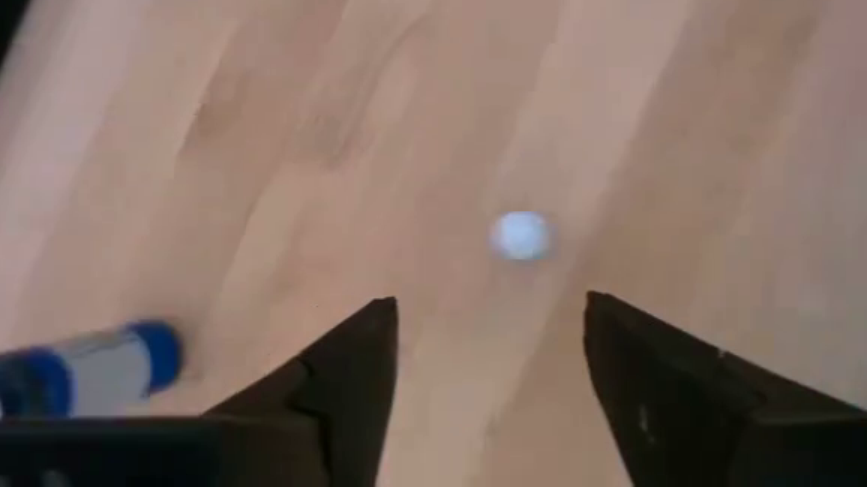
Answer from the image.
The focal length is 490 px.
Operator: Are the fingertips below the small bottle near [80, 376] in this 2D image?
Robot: No.
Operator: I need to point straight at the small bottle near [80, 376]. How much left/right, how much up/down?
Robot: Left: 15.0 centimetres / down: 6.4 centimetres.
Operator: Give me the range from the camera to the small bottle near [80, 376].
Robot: 18.5 centimetres.
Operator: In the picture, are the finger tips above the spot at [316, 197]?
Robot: No.
